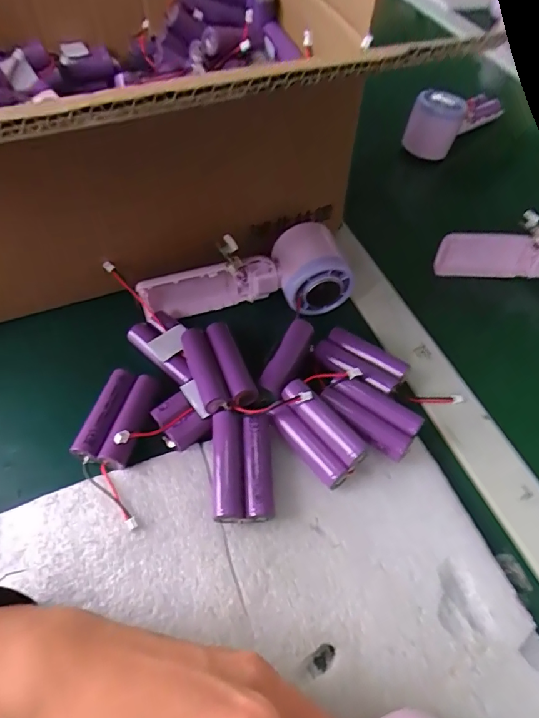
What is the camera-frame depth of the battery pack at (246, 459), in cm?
28.0
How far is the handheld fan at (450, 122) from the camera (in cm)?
54.2
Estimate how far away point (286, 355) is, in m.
0.311
